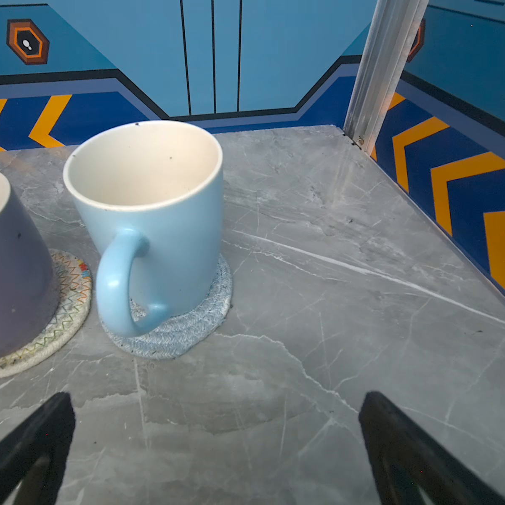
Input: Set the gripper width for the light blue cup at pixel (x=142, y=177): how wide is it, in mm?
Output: About 69 mm
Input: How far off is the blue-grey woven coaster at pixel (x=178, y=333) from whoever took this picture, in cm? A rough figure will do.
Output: About 20 cm
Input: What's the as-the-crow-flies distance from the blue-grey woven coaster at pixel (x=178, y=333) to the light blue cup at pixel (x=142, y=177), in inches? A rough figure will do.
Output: About 4 in
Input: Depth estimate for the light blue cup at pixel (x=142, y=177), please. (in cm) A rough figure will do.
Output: About 19 cm
